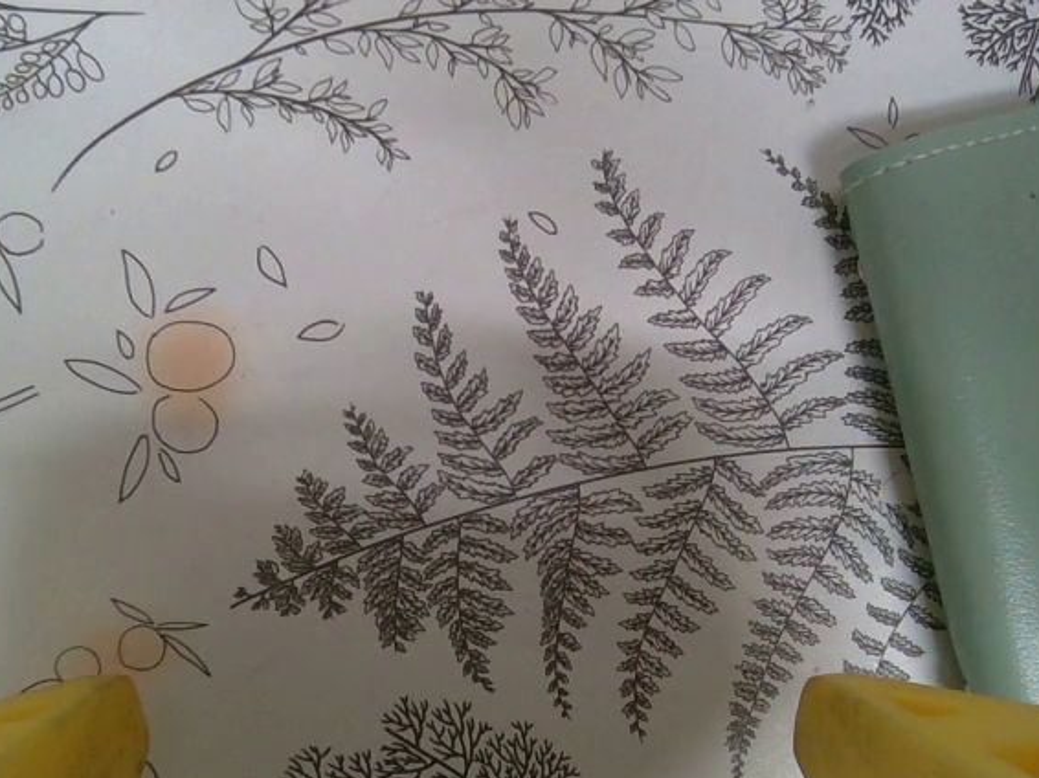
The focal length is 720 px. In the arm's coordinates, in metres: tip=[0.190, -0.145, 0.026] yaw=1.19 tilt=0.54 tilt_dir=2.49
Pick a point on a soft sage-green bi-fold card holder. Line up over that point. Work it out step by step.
Soft sage-green bi-fold card holder: pixel (957, 210)
Spot straight below the gripper: (479, 672)
Error right in the image: about 0.075 m
Error up in the image: about 0.070 m
Image right, in the arm's axes = (cos(yaw), sin(yaw)) = (cos(1.19), sin(1.19)) = (0.372, 0.928)
Image up, in the arm's axes = (-sin(yaw), cos(yaw)) = (-0.928, 0.372)
Move = error right * image right + error up * image up = 0.075 * (0.372, 0.928) + 0.070 * (-0.928, 0.372) = (-0.037, 0.096) m
Target = tip + move = (0.190, -0.145) + (-0.037, 0.096) = (0.153, -0.049) m
Distance to move = sqrt((-0.037)^2 + 0.096^2) = 0.103 m
Lined up before moving (within 0.02 m)? 0.103 >= 0.02, so no
